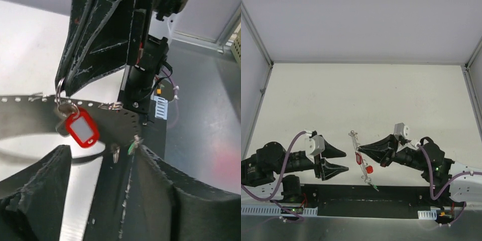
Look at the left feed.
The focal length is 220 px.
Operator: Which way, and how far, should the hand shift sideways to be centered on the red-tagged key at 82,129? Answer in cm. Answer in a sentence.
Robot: The left-right offset of the red-tagged key at 82,129 with respect to the end effector is 1.7 cm to the left.
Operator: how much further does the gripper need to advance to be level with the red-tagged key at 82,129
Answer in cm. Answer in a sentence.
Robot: The along-axis distance from the fingertips to the red-tagged key at 82,129 works out to 2.3 cm.
